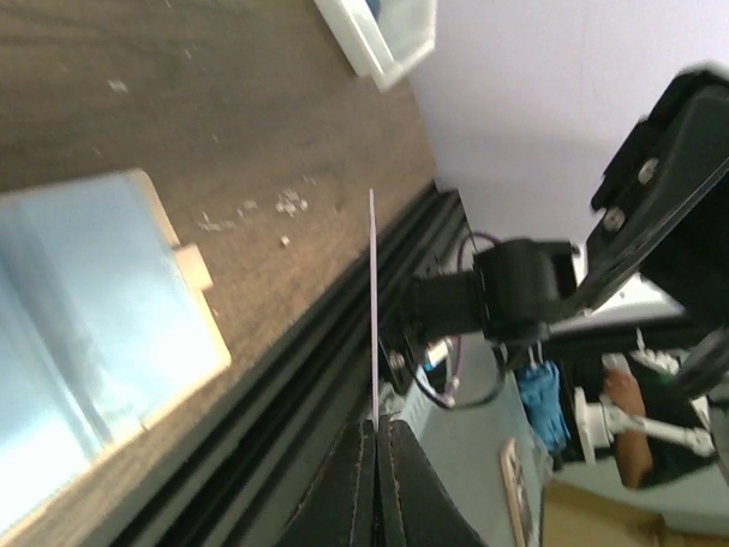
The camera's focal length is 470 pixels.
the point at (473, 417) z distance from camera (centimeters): 57.4
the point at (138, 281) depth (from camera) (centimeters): 20.2
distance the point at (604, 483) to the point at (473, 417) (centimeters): 301.3
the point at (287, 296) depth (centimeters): 30.7
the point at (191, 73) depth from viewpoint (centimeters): 27.0
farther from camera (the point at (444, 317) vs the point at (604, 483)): point at (604, 483)
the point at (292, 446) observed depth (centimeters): 28.0
